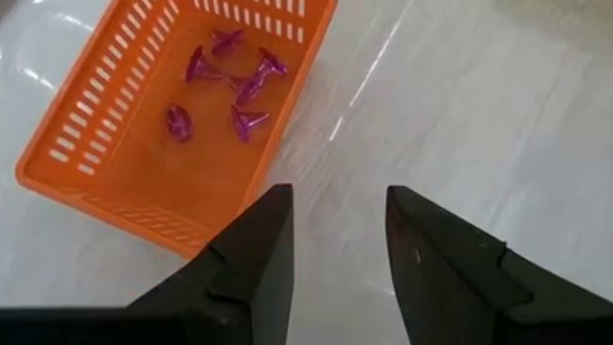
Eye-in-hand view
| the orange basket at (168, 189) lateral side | left |
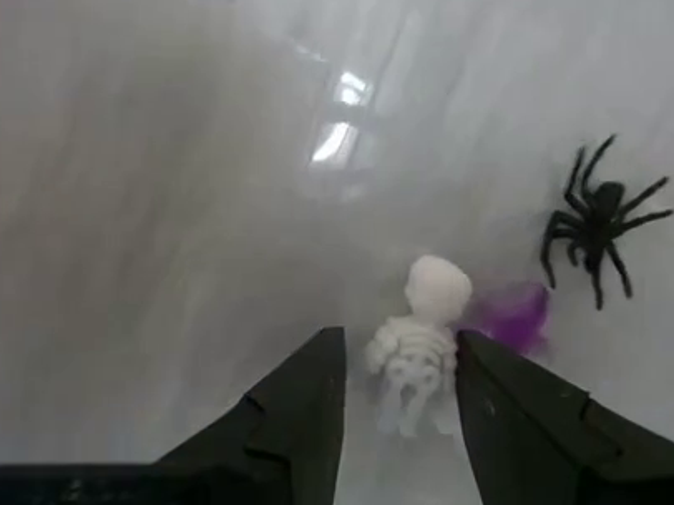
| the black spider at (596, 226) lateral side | right |
